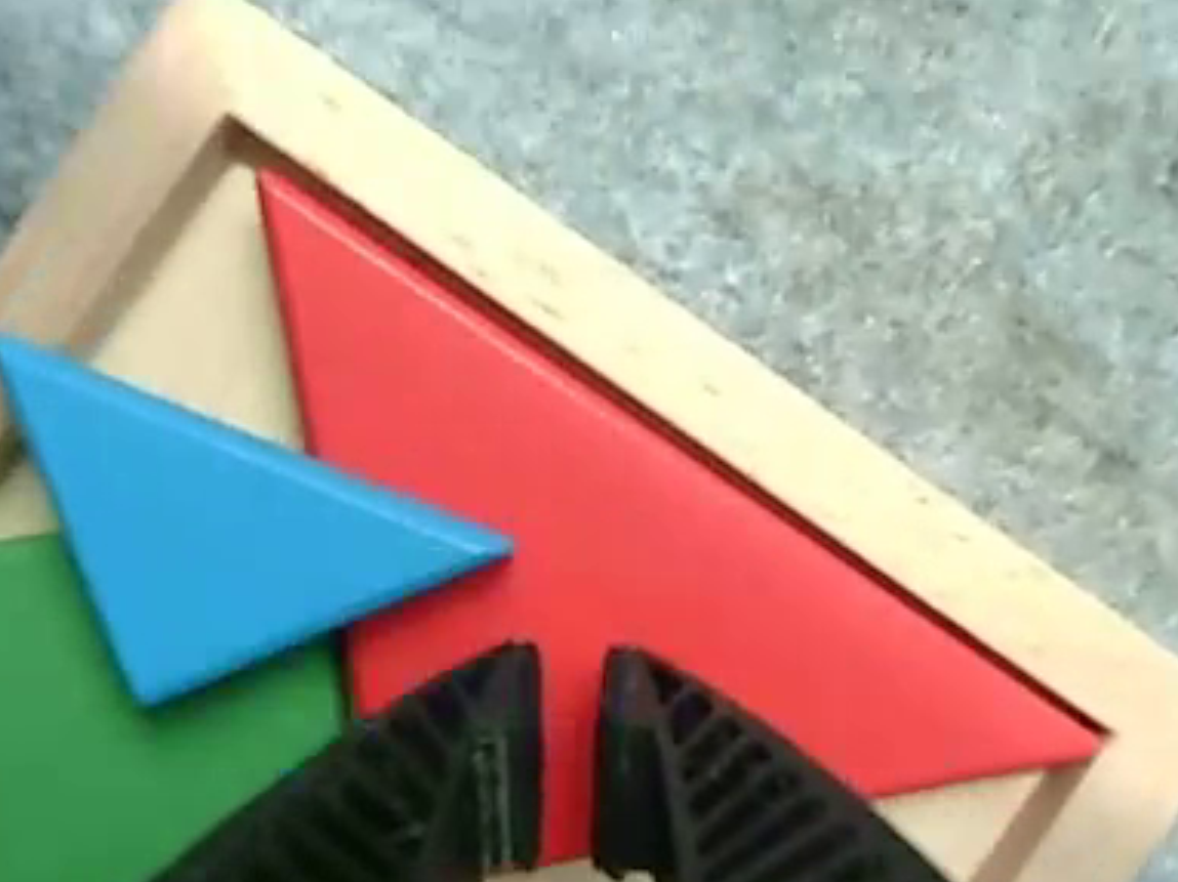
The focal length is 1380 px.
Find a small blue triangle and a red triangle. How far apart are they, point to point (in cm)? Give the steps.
Small blue triangle: pixel (226, 548), depth ≈ 11.9 cm
Red triangle: pixel (425, 394), depth ≈ 12.7 cm
Gap in the image plane ≈ 2.1 cm
Depth gap = 12.7 - 11.9 = 0.8 cm
Total distance = √(gap in the image plane² + depth gap²) = √(2.1² + 0.8²) = 2.2 cm
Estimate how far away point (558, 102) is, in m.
0.137
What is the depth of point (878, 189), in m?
0.140
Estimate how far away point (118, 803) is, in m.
0.125
